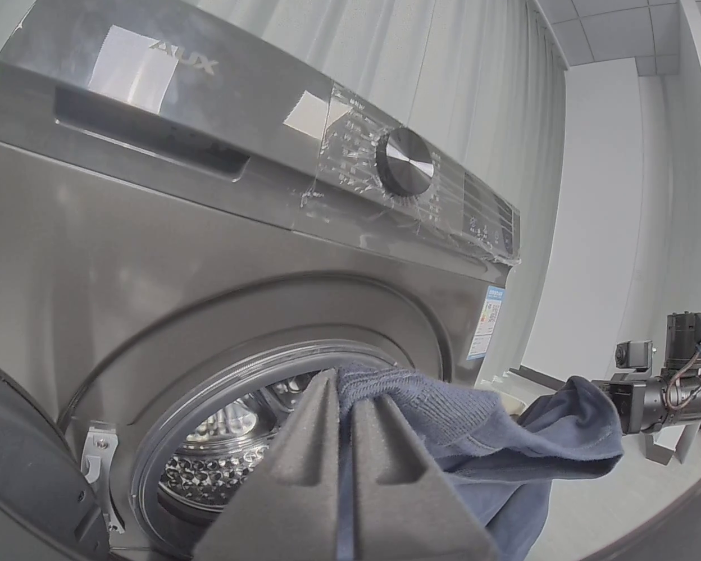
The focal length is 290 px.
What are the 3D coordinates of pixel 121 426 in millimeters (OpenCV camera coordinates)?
(-163, 115, 172)

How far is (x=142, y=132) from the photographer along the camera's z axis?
127mm

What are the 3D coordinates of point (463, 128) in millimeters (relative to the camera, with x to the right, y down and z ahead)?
(499, -640, 1103)

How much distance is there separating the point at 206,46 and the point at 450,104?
3.863ft

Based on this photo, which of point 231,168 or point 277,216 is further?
point 277,216

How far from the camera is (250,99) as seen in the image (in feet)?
0.498

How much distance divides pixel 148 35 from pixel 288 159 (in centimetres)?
11.8

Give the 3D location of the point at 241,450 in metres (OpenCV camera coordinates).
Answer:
(-0.205, 0.339, 0.523)

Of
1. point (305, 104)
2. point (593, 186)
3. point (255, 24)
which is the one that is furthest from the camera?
point (593, 186)

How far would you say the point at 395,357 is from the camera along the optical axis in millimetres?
320

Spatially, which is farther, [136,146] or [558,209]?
[558,209]

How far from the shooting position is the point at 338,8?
0.642m

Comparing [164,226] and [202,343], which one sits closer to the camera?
[164,226]

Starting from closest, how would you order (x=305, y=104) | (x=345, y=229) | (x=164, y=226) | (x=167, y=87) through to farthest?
1. (x=167, y=87)
2. (x=164, y=226)
3. (x=305, y=104)
4. (x=345, y=229)

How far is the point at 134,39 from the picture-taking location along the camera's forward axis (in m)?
0.101

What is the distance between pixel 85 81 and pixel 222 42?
8.8cm

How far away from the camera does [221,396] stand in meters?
0.207

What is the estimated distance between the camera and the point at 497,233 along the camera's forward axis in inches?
14.54

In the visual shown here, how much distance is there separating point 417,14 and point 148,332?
1310 millimetres

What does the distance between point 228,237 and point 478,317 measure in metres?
0.349

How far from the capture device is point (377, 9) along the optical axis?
720 mm

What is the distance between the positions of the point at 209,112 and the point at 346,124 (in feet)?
0.341

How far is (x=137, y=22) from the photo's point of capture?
0.100 meters
